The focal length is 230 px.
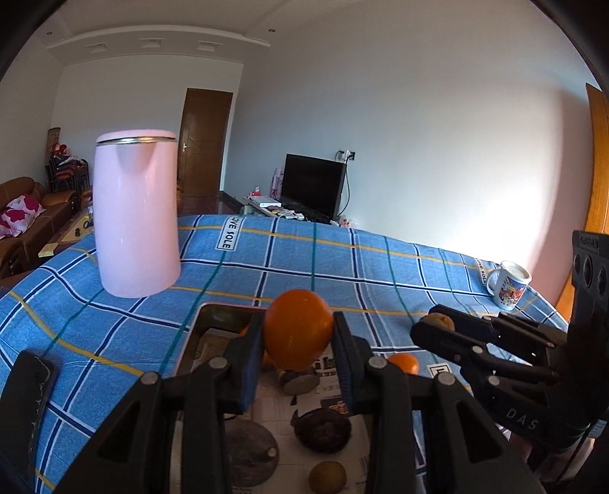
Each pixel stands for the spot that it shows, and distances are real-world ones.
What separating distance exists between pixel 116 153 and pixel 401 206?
151.6 centimetres

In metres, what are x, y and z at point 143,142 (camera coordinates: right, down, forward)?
(-0.172, -0.131, 0.192)

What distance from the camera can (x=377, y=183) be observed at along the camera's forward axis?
1511 mm

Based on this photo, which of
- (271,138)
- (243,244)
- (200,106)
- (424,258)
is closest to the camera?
(243,244)

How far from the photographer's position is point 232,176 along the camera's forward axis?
379.0cm

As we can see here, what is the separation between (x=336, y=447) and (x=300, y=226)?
38.0cm

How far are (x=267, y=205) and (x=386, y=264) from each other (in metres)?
1.845

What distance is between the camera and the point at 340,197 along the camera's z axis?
162.4cm

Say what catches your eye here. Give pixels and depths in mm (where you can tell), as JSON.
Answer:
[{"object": "loose small orange", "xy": [404, 362]}, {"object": "blue plaid cloth", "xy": [342, 274], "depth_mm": 398}, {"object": "printed mug", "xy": [509, 285]}, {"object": "green-brown fruit", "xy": [327, 477]}, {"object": "pink kettle", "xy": [136, 214], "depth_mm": 226}, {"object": "black television", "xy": [312, 186], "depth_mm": 1817}]

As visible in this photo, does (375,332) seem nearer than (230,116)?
Yes

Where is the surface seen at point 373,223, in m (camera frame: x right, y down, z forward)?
(0.540, -0.262, 1.599)

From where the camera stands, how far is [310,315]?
0.103 m

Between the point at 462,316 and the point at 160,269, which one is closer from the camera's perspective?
the point at 462,316

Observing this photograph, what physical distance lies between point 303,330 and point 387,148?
1.637m

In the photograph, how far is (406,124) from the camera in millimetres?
1221

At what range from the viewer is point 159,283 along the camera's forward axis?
0.915 ft

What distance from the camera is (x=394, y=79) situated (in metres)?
1.181

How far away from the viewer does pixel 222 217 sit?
16.98 inches
